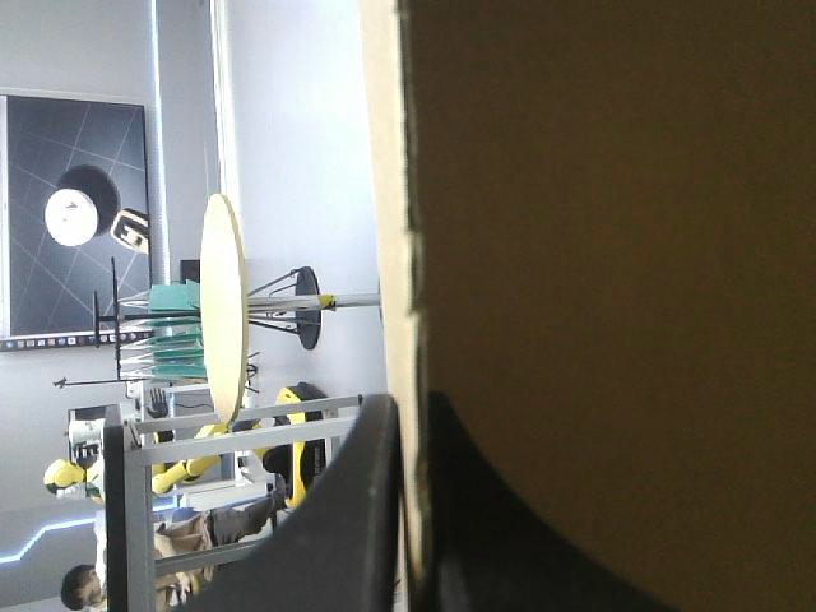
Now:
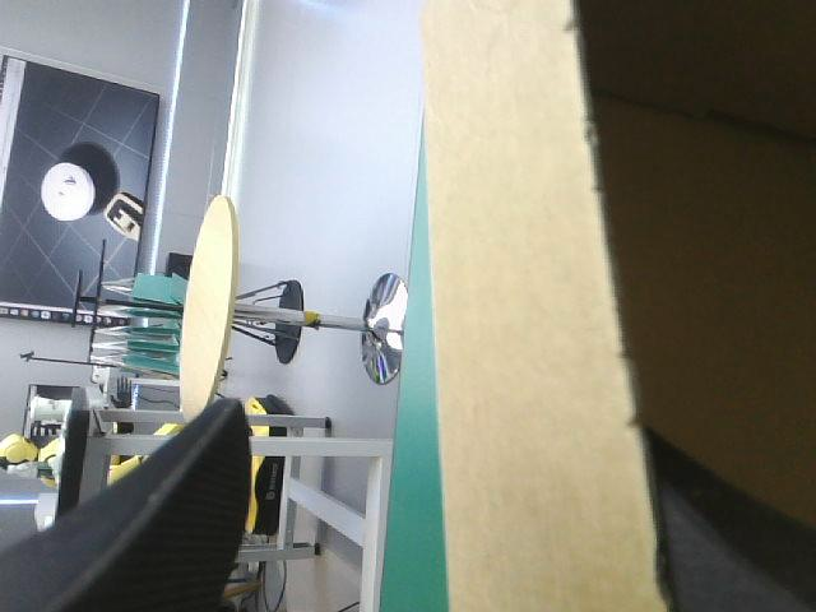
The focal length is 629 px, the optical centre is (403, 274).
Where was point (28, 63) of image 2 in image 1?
[9, 96]
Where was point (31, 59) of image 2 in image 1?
[11, 92]
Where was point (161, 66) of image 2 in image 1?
[139, 77]
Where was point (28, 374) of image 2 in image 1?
[65, 400]
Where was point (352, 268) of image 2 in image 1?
[360, 246]
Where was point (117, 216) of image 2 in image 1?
[124, 232]
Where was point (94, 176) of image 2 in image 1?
[94, 197]
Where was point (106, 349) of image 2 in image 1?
[134, 364]
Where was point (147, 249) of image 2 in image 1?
[158, 260]
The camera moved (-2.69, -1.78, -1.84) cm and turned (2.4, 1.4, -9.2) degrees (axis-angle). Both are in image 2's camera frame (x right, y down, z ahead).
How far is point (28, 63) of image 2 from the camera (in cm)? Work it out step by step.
Match in image 1: (9, 96)
Lens distortion: small
Corrected for the turn = (9, 96) rotated by (-2.4, -1.4, 9.2) degrees = (24, 60)
Disparity in x = 24 − 28 = -4 px, too small to triangulate
Estimated depth ≈ 536.3 cm
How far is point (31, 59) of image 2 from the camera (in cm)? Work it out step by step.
Match in image 1: (11, 92)
Lens distortion: small
Corrected for the turn = (11, 92) rotated by (-2.4, -1.4, 9.2) degrees = (27, 56)
Disparity in x = 27 − 31 = -4 px, too small to triangulate
Estimated depth ≈ 534.8 cm
